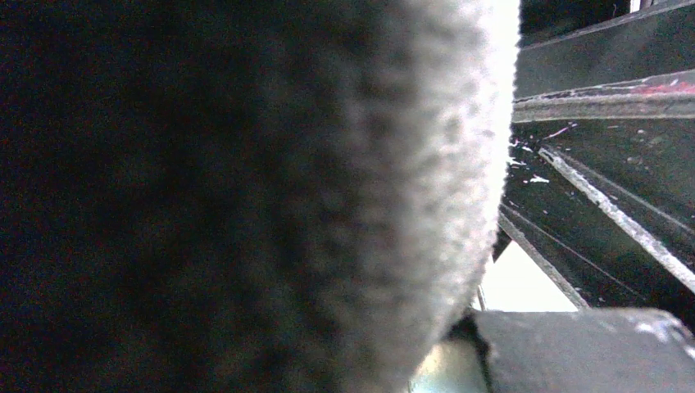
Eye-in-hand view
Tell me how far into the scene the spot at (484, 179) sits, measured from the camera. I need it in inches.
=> 2.1 in.
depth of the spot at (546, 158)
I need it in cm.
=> 8.1 cm.
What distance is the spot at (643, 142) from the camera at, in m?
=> 0.067 m.
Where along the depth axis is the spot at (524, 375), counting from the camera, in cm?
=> 3.4 cm.
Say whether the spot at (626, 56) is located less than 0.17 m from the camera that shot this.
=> Yes.
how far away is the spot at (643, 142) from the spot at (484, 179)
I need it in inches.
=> 1.6 in.
